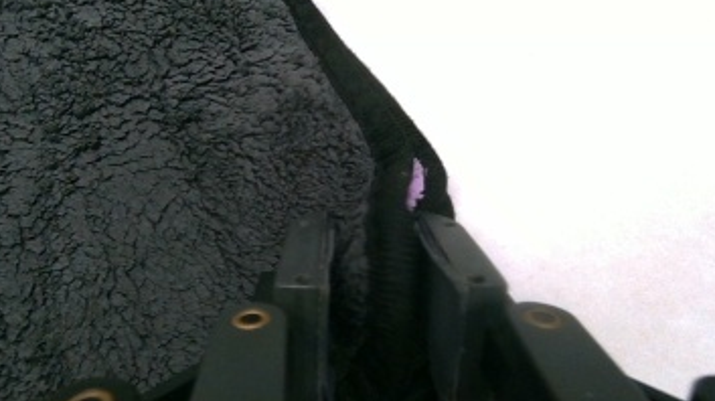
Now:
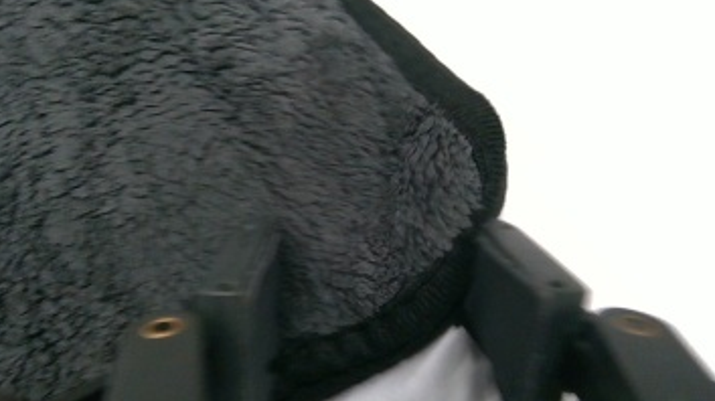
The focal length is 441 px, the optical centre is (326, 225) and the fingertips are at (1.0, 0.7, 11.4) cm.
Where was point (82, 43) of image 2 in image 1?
[55, 80]
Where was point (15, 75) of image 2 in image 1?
out of view
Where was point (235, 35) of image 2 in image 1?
[209, 86]
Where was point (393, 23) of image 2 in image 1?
[371, 88]
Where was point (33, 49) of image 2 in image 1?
[6, 82]
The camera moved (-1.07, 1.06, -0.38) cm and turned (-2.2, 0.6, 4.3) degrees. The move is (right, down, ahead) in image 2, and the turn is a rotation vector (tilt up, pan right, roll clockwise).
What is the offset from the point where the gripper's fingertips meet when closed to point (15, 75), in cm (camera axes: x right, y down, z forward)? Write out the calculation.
In image 1: out of view, so can't triangulate
Depth ≈ 10.5 cm
Right of the camera = (x − centre x) × depth / focal length = (15 − 326) × 10.5 / 441 = -7.4 cm
Down from the camera = (y − centre y) × depth / focal length = (75 − 225) × 10.5 / 441 = -3.6 cm
From the fingertips = (right, down, depth) − fingertips = (-7.4, -3.6, 10.5) − (1.0, 0.7, 11.4) = (-8.4, -4.3, -0.9) cm
Between the fingers? no
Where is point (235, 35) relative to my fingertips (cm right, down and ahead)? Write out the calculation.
In image 1: (209, 86)
Lens distortion: small
Without the rotation = (209, 86) rotated by (2.2, -0.6, -4.3) degrees = (192, 76)
Disparity in x = 192 − 235 = -43 px
Pixels from centre = 192 − 326 = -134 px
Depth = (focal length × move right − pixels from centre × move ahead) / disparity = (441 × (-1.07) − (-134) × (-0.38)) / (-43) = (-471.87 − 50.92) / (-43) = -522.79 / (-43) = 12.2 cm
Right of the camera = (x − centre x) × depth / focal length = (235 − 326) × 12.2 / 441 = -2.5 cm
Down from the camera = (y − centre y) × depth / focal length = (35 − 225) × 12.2 / 441 = -5.3 cm
From the fingertips = (right, down, depth) − fingertips = (-2.5, -5.3, 12.2) − (1.0, 0.7, 11.4) = (-3.5, -6.0, 0.8) cm
Between the fingers? no
